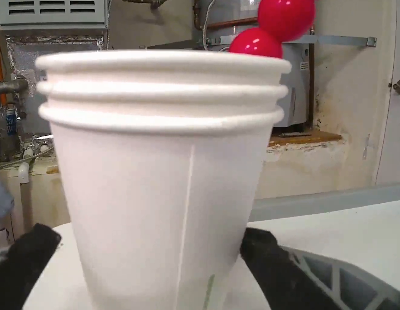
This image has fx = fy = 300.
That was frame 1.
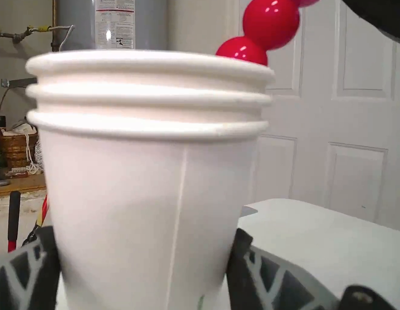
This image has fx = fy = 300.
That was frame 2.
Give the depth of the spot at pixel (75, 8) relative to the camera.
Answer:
Around 129.4 cm.
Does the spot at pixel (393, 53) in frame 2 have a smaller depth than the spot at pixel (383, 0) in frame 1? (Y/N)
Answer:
Y.
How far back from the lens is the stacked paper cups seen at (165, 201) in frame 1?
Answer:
Around 6.8 cm.
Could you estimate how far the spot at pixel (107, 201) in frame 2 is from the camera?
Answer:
Around 6.8 cm.
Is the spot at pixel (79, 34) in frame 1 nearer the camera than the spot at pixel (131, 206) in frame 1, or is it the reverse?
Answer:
The spot at pixel (131, 206) in frame 1.
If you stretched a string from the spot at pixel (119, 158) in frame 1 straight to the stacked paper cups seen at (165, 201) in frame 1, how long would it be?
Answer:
Around 1.5 cm.
